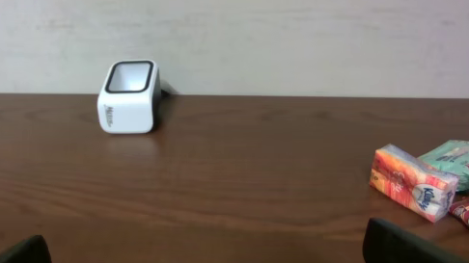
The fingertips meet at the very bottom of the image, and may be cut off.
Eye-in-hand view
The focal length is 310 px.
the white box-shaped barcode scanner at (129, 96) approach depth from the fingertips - 375 mm.
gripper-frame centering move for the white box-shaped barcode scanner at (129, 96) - 102 mm left, 62 mm down.
